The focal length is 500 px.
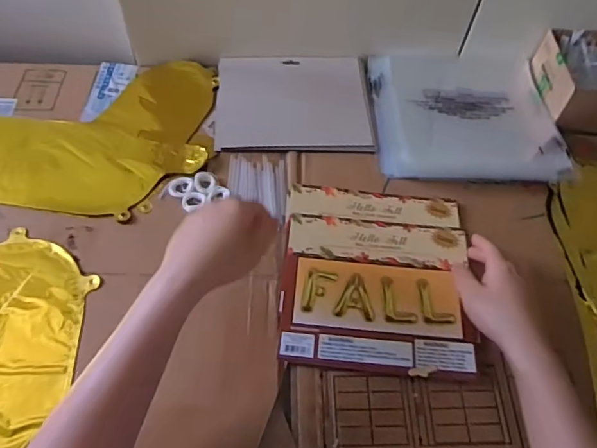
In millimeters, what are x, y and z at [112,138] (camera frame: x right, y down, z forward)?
(-234, -108, 629)

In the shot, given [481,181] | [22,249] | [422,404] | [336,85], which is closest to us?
[422,404]

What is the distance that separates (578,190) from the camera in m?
0.61

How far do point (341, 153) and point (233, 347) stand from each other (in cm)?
28.5

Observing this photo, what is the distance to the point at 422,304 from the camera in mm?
519

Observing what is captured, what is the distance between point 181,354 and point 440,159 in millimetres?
385

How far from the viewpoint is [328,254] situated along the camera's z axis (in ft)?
1.79

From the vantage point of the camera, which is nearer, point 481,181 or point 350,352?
point 350,352

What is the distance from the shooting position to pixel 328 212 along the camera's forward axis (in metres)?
0.57

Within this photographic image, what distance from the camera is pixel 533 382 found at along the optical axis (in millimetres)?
421

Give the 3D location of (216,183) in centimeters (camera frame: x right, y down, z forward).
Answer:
(-9.9, -4.8, 59.7)

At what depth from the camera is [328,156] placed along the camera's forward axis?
636mm

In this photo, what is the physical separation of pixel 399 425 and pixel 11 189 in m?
0.50

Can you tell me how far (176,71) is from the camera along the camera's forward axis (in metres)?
0.70

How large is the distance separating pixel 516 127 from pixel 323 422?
453 millimetres

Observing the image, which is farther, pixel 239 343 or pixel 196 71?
pixel 196 71

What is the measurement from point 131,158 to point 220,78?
6.91 inches

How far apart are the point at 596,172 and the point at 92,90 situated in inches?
26.53

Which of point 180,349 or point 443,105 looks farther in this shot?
point 443,105

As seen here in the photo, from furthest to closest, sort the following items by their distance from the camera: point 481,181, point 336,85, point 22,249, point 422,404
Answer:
point 336,85, point 481,181, point 22,249, point 422,404

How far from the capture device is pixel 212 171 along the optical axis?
60.6 cm

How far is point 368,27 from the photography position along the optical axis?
70.1cm

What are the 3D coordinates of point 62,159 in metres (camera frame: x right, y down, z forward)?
(-0.285, -0.078, 0.601)
